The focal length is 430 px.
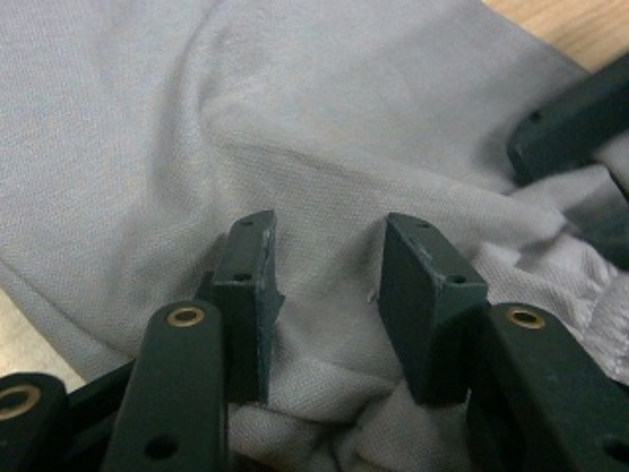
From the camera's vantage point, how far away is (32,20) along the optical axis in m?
0.136

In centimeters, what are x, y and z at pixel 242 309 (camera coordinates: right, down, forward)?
(-1.2, 1.3, 7.3)

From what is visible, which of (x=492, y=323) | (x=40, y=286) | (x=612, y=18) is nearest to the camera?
(x=492, y=323)

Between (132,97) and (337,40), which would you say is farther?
(337,40)

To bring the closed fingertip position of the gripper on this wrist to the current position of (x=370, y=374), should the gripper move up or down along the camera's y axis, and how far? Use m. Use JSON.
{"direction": "down", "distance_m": 0.021}

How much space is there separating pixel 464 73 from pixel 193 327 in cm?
13.4

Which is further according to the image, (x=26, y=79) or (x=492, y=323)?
(x=26, y=79)

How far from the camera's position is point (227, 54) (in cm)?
13.2

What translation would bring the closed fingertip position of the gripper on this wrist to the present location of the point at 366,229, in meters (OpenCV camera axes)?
(0.009, -0.009, -0.010)

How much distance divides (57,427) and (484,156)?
124mm

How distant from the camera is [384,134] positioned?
129 millimetres

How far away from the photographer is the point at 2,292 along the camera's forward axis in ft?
0.332

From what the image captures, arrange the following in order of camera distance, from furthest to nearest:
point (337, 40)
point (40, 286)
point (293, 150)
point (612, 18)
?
point (612, 18)
point (337, 40)
point (293, 150)
point (40, 286)

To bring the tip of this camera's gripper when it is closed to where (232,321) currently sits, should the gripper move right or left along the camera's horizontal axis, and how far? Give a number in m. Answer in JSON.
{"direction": "left", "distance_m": 0.017}

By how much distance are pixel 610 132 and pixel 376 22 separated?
0.086 meters

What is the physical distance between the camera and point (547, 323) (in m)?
0.068

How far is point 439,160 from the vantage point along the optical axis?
0.125 metres

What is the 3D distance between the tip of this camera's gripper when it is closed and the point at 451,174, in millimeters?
44

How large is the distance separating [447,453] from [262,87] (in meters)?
0.106

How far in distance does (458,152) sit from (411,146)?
0.014 metres

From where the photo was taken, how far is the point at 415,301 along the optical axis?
7.9 centimetres

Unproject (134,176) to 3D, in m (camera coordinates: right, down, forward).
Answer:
(-0.045, -0.015, 0.103)

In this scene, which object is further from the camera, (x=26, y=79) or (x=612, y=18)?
(x=612, y=18)

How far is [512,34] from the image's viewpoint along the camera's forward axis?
171 millimetres

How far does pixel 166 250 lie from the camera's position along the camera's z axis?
0.094 meters

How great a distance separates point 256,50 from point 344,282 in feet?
0.273

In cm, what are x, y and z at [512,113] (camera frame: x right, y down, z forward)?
(6.7, -4.2, 14.9)
